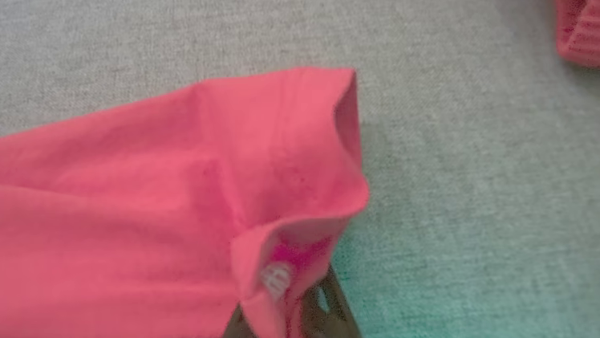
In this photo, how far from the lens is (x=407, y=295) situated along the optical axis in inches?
3.76

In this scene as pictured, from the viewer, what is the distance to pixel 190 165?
109mm

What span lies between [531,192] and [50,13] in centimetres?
18.6

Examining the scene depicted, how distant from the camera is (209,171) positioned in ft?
0.357

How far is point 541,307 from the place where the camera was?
0.093m

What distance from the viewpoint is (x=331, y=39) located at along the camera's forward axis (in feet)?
0.483

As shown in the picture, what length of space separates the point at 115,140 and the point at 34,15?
3.53 inches

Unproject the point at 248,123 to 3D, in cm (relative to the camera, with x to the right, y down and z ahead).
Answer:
(-1.4, -1.2, 10.8)

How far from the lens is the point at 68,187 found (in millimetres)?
108

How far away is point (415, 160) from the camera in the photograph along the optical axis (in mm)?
117

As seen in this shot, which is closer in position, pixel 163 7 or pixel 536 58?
pixel 536 58

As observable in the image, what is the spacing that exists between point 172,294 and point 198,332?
1.1 centimetres

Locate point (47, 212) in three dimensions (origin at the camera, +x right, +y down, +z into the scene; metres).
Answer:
(-0.066, 0.011, 0.100)

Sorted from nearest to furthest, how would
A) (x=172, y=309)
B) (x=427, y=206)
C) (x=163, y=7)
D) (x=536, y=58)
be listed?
(x=172, y=309)
(x=427, y=206)
(x=536, y=58)
(x=163, y=7)

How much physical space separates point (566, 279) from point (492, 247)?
0.019m

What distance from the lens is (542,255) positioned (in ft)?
0.329

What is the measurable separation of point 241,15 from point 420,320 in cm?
12.4

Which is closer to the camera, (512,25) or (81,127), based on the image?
(81,127)

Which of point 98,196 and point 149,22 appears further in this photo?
point 149,22

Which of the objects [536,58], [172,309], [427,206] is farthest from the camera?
[536,58]

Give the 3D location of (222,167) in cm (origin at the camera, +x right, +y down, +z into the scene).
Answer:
(-2.1, 0.0, 10.8)

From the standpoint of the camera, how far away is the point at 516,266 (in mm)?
99

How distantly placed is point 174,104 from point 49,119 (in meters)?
0.047
